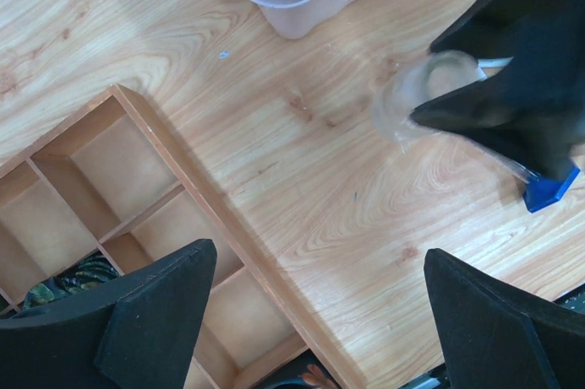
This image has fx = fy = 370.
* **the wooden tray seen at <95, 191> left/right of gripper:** left
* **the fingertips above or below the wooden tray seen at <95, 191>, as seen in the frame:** below
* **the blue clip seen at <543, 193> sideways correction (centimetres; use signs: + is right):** 18.7
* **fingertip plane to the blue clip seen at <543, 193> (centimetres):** 12.6
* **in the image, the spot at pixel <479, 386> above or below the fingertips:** below
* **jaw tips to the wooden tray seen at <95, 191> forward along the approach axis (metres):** 0.131
